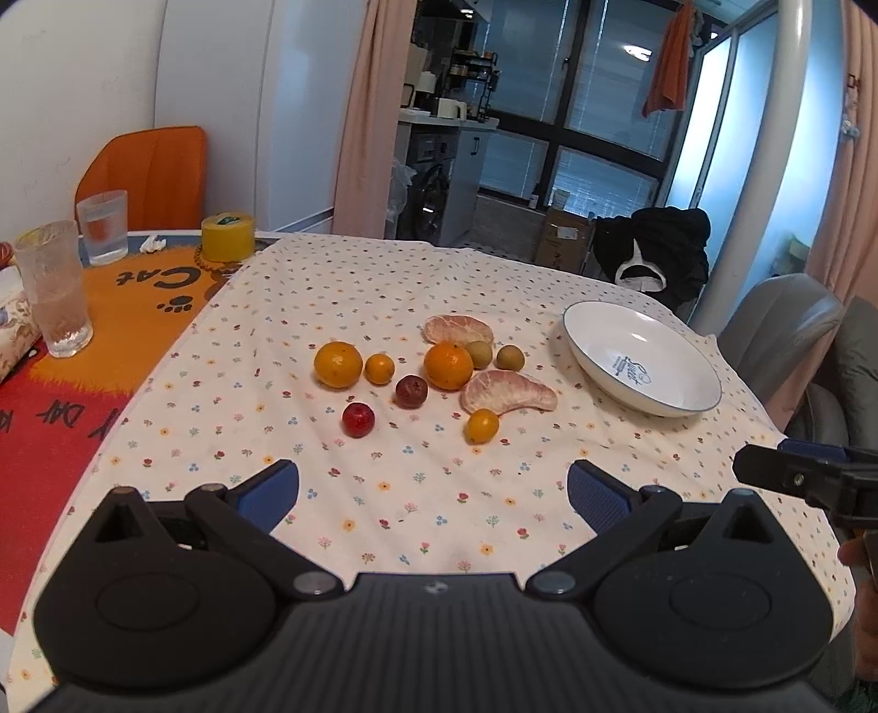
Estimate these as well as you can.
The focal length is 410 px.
<question>I want to know how far the plate at x=708, y=403 is from the red berry at x=358, y=419. Give it in cm. Roughly is fine. Leave out the unit.</question>
<answer>35</answer>
<question>For this photo, is the plate or the red berry closer to the camera?</question>
<answer>red berry</answer>
<question>Tell me the distance from the camera to the floral cloth. Give it in cm. Roughly is fine. Leave out the unit.</question>
<answer>26</answer>
